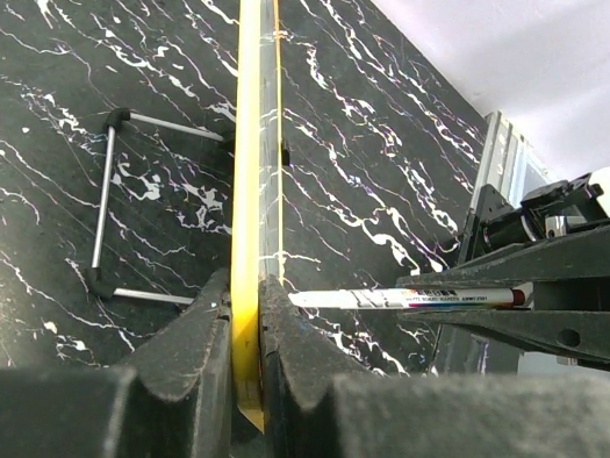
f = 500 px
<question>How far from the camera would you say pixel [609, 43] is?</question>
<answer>~0.737 m</answer>
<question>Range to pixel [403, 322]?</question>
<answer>~0.515 m</answer>
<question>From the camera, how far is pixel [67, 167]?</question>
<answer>~0.355 m</answer>
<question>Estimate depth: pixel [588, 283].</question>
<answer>~0.244 m</answer>
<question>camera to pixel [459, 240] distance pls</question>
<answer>~0.641 m</answer>
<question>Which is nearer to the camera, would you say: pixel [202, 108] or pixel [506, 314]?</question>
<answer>pixel [506, 314]</answer>
